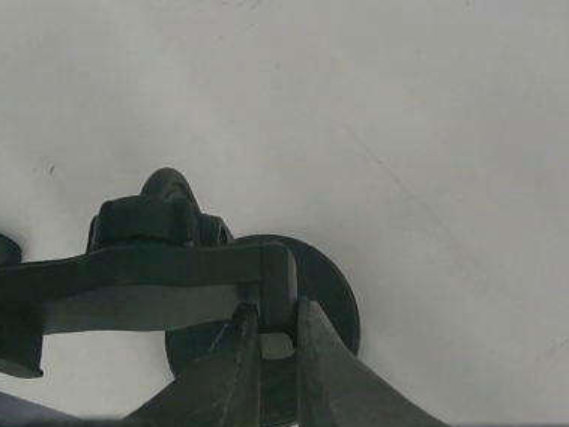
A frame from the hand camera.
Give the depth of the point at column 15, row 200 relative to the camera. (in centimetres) 40.6
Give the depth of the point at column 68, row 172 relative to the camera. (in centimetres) 41.0
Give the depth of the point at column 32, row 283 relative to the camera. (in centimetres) 14.7
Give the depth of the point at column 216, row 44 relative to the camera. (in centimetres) 43.7
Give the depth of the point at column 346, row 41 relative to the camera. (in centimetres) 42.0
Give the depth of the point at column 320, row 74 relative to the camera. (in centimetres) 41.2
